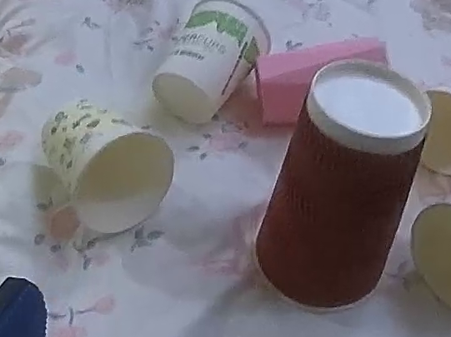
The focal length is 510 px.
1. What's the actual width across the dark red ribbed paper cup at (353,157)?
2.6in
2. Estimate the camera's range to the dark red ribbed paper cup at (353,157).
8.9in
